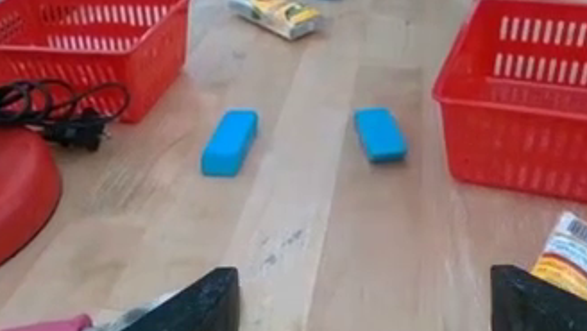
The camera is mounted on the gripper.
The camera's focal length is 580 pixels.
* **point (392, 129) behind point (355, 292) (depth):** 9.0 cm.
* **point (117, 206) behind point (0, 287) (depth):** 4.6 cm.
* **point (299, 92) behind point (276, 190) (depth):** 9.4 cm.
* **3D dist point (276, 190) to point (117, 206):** 8.9 cm.
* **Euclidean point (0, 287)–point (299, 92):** 23.2 cm.
